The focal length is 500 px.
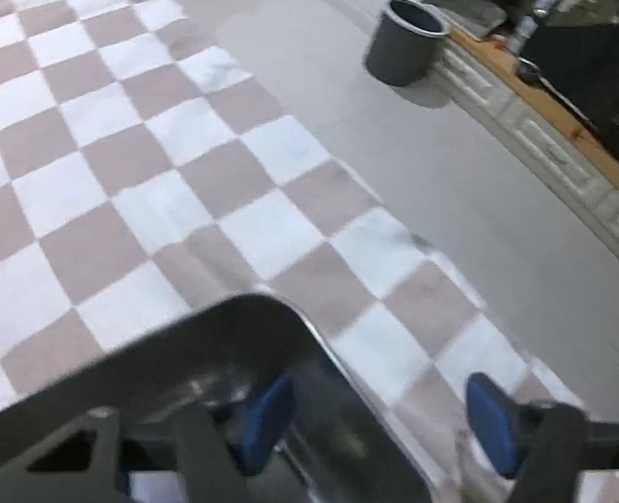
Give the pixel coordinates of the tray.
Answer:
[221, 341]

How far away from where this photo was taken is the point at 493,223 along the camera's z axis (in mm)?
1470

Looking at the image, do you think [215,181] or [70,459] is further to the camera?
[215,181]

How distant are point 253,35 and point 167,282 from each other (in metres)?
1.667

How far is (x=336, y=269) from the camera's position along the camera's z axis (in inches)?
9.33

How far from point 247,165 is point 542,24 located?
166.8cm

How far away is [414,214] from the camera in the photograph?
1.392 m

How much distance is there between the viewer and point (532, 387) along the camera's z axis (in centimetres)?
22.4

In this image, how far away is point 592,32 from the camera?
1354 millimetres

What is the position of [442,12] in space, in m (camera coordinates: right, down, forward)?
(0.478, -0.916, 1.692)

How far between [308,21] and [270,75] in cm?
43.2

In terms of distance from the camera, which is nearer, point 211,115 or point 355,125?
point 211,115

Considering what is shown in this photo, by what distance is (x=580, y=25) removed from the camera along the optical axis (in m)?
1.379

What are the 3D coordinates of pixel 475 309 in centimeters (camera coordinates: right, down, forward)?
(8.4, 2.9, 24.2)

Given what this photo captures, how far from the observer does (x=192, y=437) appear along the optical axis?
8.0 cm

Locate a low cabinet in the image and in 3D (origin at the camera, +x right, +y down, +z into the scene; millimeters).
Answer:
(548, 129), at (817, -435, 1551)

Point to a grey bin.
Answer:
(408, 39)

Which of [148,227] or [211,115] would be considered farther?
[211,115]

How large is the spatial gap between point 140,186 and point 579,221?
68.42 inches

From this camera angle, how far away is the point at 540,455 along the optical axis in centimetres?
6.8
